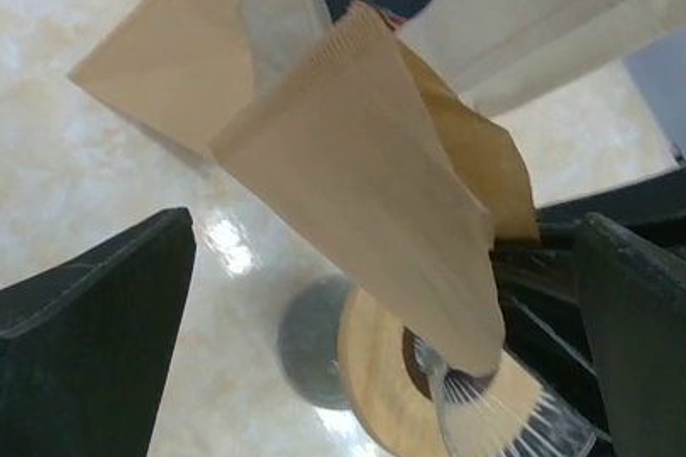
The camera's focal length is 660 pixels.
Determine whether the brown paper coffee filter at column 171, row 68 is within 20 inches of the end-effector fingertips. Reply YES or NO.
YES

